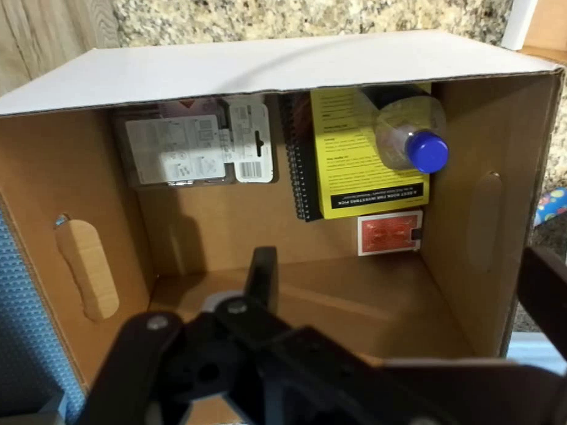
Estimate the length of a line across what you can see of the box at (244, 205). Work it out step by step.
Physical size ≈ 38.4 cm
Edge pixels: (8, 224), (539, 183)
Apparent size = √((539 - 8)² + (224 - 183)²) = 533 px
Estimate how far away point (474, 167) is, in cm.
45.2
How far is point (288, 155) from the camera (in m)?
0.563
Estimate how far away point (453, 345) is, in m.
0.504
